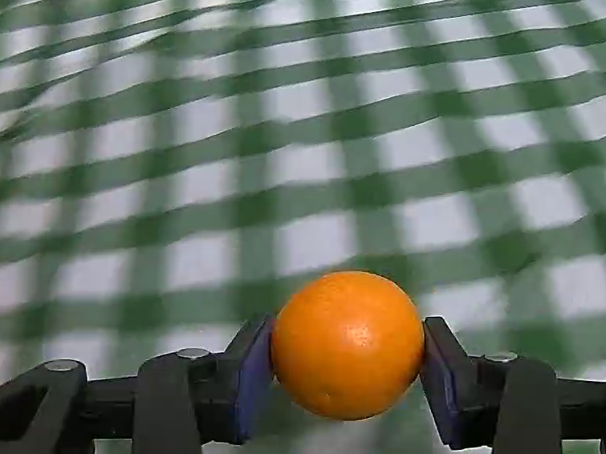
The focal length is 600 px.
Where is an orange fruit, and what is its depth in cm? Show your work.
Pixel: (348, 334)
Edges: (271, 345), (422, 345)
Size in pixels = 422 - 271 = 151 px
Physical size ≈ 3.3 cm
Distance = focal length · physical size / size in pixels = 600 · 3.3 / 151 = 13.1 cm
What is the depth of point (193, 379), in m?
0.099
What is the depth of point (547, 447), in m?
0.069
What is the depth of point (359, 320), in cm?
12.4
